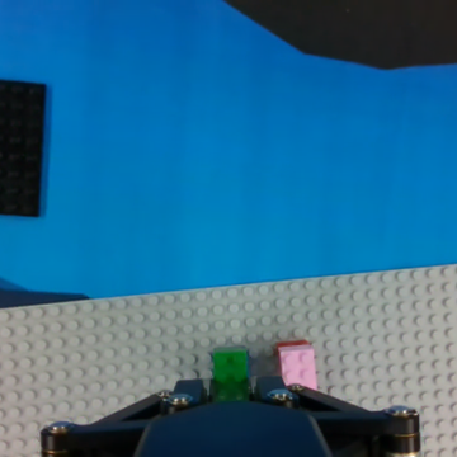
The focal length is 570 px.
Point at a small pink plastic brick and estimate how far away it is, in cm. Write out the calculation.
Position in the image: (297, 356)
Endpoints: (281, 369), (315, 366)
Size in the image = sqrt((315 - 281)^2 + (369 - 366)^2) = 34 px
Physical size: about 1.7 cm
Distance = focal length * physical size / size in the image = 570 * 1.7 / 34 = 28.5 cm
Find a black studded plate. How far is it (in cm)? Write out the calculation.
Position in the image: (9, 100)
Endpoints: (4, 213), (11, 81)
Size in the image = sqrt((11 - 4)^2 + (213 - 81)^2) = 132 px
Physical size: about 6.3 cm
Distance = focal length * physical size / size in the image = 570 * 6.3 / 132 = 27.2 cm
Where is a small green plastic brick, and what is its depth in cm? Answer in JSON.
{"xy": [229, 356], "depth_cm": 27.7}
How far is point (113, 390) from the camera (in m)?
0.29
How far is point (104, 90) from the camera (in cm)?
28.3
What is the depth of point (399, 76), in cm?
29.4
